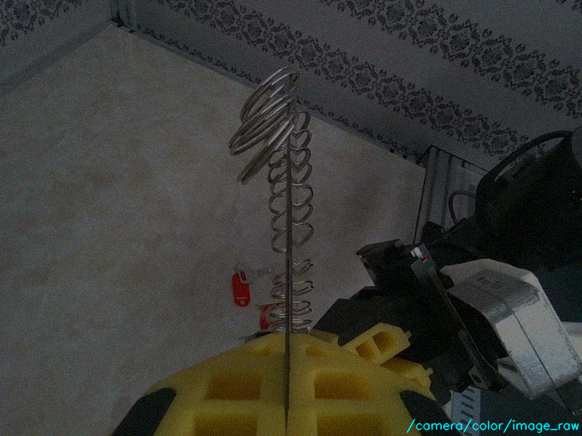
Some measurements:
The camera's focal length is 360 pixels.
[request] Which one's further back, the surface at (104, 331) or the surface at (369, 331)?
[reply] The surface at (104, 331).
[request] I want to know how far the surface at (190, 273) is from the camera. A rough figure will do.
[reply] 19 inches.
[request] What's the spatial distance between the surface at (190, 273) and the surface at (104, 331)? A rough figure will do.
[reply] 5 inches.
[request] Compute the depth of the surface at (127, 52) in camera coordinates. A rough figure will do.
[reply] 27 inches.
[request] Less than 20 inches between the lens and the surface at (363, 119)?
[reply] Nope.
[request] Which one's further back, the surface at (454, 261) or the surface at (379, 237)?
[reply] The surface at (379, 237).
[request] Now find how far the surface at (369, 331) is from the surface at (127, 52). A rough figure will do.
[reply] 29 inches.
